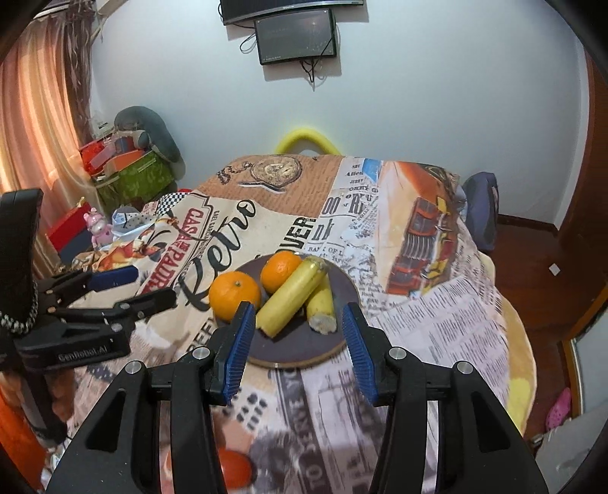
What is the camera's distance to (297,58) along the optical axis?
0.873m

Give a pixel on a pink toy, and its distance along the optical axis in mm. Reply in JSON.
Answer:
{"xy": [99, 227], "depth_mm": 721}

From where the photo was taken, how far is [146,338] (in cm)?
28.4

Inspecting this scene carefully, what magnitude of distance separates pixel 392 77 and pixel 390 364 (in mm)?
1315

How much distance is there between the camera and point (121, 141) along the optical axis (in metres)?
1.070

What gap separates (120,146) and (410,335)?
170.6cm

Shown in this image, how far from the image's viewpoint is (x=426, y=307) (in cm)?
28.2

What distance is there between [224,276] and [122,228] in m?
0.604

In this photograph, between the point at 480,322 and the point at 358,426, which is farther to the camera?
the point at 480,322

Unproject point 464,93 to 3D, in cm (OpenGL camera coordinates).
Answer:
(89.8, 85.2, -79.9)

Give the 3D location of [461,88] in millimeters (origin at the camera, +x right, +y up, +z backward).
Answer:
(878, 872, -786)

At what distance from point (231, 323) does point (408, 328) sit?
0.246m

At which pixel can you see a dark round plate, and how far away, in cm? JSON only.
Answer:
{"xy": [300, 349], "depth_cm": 25.9}

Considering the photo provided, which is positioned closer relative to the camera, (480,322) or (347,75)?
(480,322)

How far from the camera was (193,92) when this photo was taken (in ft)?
3.633

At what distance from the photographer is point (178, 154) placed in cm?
137.3

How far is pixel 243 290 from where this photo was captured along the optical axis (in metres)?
0.274

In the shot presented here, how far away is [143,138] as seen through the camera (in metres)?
1.174
